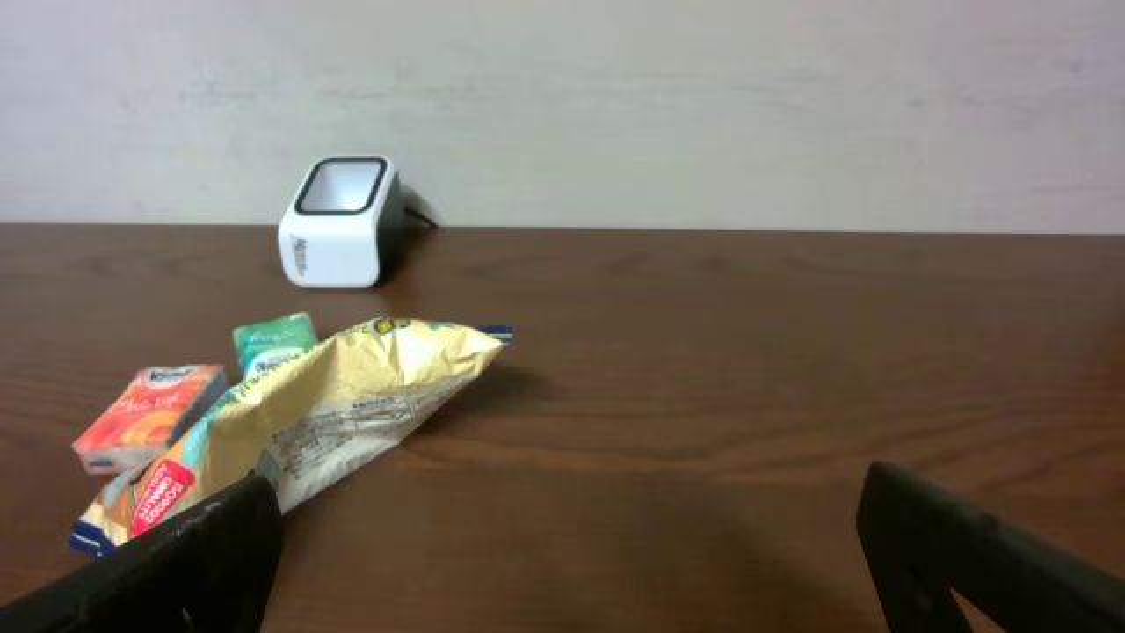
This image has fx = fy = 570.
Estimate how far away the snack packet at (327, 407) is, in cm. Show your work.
Actual size: about 20.8 cm
Endpoints: (92, 551), (461, 326)
Size in the image = sqrt((461 - 92)^2 + (551 - 326)^2) = 432 px
Depth = focal length * actual size / size in the image = 570 * 20.8 / 432 = 27.4 cm
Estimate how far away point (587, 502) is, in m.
0.301
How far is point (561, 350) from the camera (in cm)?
42.0
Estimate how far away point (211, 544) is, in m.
0.076
